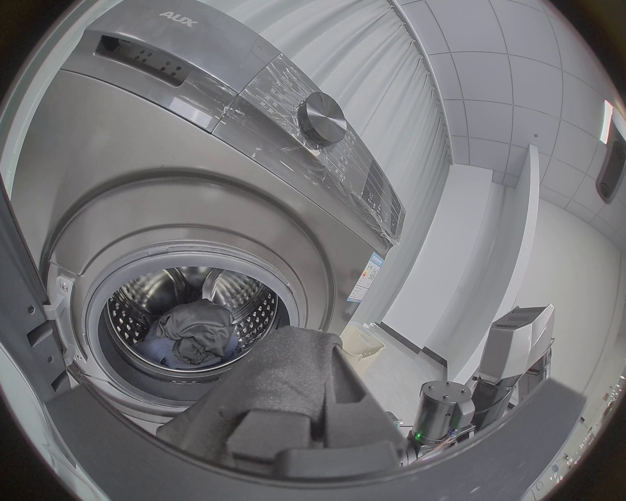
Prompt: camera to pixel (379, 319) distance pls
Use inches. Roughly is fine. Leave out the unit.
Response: 85

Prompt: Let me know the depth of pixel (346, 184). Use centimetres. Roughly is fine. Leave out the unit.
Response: 21

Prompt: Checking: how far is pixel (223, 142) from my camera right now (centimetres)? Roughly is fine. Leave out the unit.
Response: 12

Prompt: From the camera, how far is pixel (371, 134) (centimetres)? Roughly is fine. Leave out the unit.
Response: 92

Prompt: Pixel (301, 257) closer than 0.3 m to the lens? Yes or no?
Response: yes

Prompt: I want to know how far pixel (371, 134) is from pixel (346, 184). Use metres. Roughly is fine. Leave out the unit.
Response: 1.03

